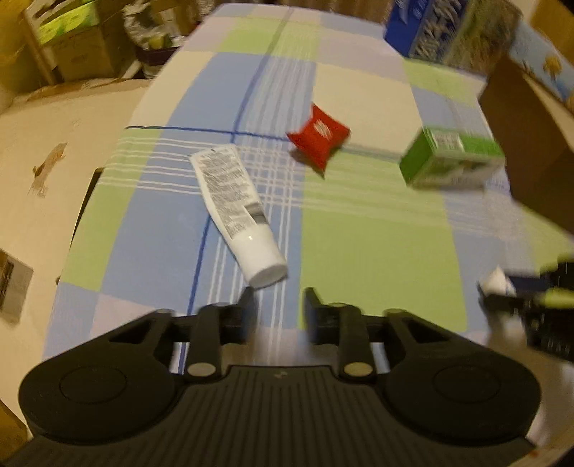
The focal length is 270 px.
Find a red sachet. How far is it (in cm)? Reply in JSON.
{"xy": [318, 138], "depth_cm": 22.8}
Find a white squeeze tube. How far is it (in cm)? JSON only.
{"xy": [235, 207], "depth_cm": 19.7}
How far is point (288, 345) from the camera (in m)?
0.17
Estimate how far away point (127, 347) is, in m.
0.06
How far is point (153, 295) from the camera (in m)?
0.17
